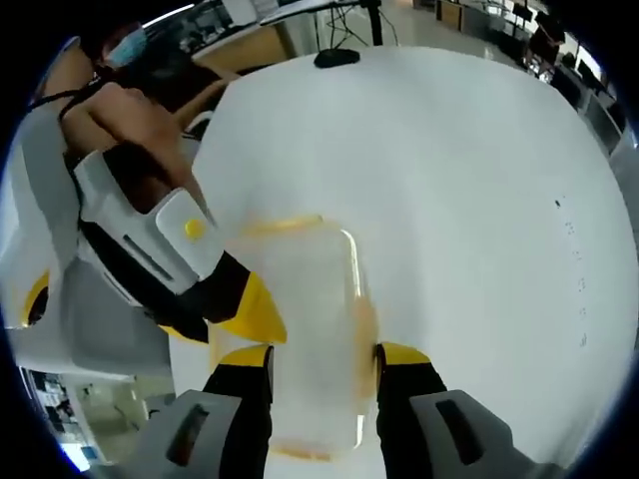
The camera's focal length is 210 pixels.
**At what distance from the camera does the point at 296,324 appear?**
20 cm

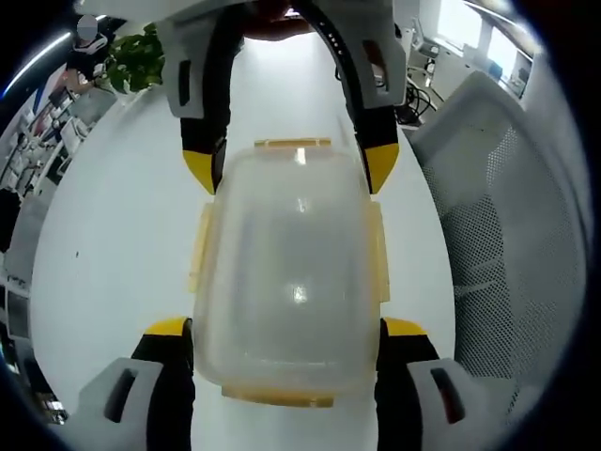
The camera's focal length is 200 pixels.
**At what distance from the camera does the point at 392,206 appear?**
20 cm

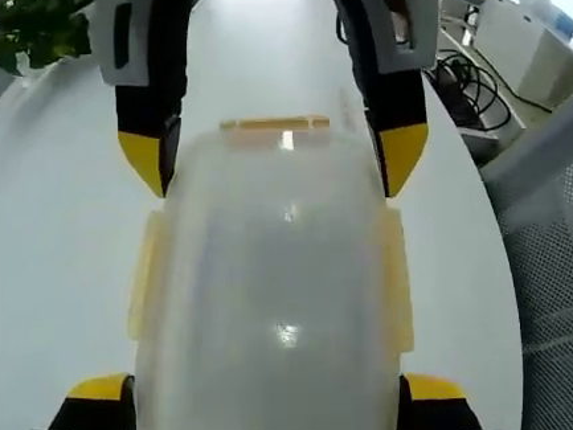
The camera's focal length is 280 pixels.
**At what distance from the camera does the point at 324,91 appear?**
28 cm

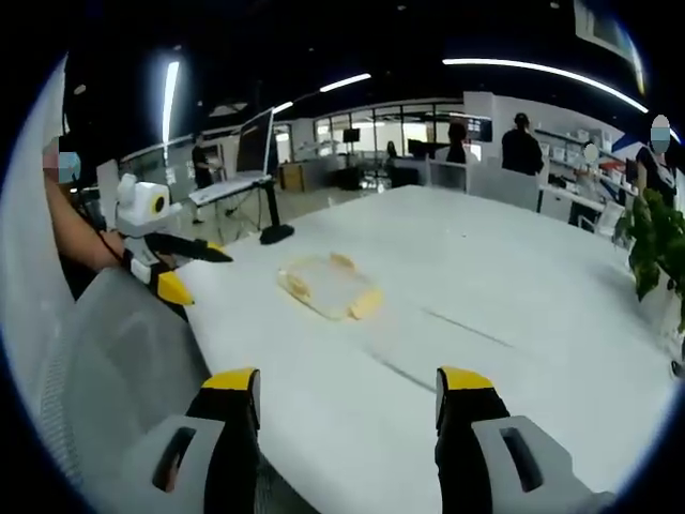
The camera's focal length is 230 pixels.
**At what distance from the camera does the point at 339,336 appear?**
28 cm

